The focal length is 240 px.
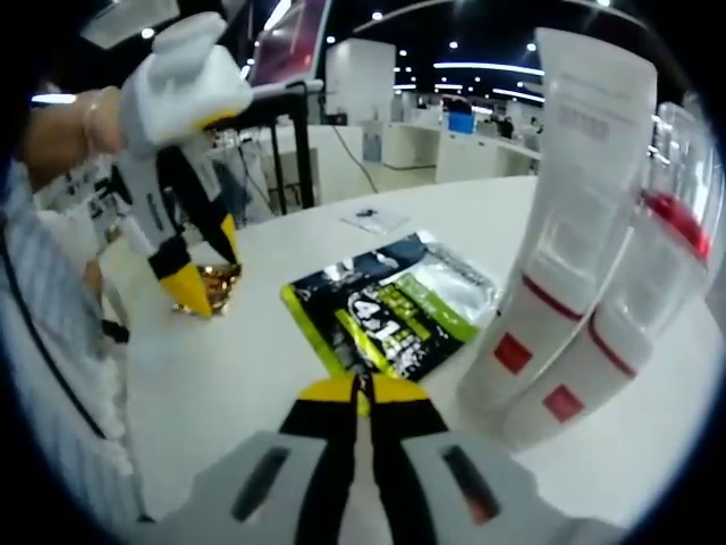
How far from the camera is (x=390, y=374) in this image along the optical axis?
12.9 cm

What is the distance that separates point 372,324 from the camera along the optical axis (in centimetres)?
15.4

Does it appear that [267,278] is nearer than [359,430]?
No

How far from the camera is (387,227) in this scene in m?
0.272

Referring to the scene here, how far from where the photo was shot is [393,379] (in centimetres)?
10.2

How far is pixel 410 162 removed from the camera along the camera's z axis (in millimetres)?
3154

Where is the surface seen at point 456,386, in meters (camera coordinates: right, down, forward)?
(0.054, 0.068, 0.120)

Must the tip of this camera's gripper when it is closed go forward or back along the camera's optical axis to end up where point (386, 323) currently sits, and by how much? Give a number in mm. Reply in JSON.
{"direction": "forward", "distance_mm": 28}

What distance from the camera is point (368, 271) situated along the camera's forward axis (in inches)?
7.71

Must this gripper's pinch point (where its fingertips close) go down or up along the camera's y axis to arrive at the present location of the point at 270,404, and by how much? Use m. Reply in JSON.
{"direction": "down", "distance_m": 0.020}

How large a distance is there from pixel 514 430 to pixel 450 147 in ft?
9.242

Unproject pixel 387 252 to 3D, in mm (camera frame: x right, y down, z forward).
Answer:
(22, -17, 218)

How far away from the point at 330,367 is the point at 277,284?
9.2 centimetres

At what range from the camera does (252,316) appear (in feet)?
0.532

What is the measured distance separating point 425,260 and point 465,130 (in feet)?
9.378

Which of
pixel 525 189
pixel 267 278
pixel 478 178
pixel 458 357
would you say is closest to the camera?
pixel 458 357

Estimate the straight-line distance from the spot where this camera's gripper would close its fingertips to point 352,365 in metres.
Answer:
0.019

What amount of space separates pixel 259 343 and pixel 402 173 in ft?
10.828

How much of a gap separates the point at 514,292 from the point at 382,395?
0.067m

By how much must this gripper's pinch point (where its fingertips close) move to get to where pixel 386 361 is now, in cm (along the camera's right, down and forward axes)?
(0.2, -0.1, 0.7)

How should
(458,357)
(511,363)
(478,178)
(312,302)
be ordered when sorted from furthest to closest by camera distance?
(478,178)
(312,302)
(458,357)
(511,363)

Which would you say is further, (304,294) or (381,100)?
(381,100)

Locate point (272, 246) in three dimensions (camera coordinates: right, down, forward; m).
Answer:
(-0.096, -0.025, 0.236)

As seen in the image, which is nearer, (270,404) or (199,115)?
(199,115)

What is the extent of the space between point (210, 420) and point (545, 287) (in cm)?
17.1

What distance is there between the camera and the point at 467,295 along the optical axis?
181mm

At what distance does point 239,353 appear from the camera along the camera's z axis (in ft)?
0.445
